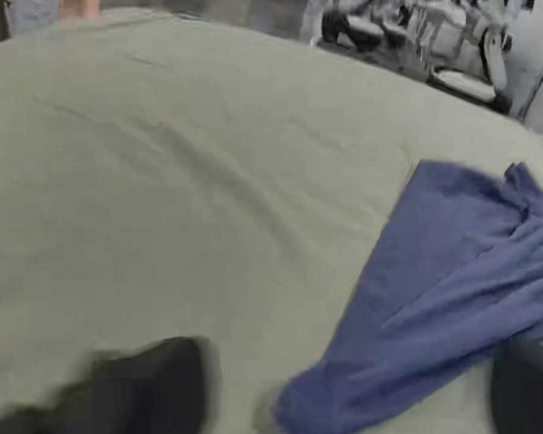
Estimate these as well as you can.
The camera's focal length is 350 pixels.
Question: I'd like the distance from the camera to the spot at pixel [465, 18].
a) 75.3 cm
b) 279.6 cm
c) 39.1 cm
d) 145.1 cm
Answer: b) 279.6 cm

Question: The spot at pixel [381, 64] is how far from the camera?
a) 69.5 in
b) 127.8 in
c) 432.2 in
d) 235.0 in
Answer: b) 127.8 in

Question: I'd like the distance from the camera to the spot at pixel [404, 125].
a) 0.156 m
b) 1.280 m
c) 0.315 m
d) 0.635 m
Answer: d) 0.635 m

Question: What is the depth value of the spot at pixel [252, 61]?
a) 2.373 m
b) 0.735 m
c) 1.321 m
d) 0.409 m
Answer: b) 0.735 m

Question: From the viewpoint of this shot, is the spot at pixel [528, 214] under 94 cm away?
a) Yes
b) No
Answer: a) Yes

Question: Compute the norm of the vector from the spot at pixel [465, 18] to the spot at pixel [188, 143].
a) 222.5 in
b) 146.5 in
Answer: b) 146.5 in

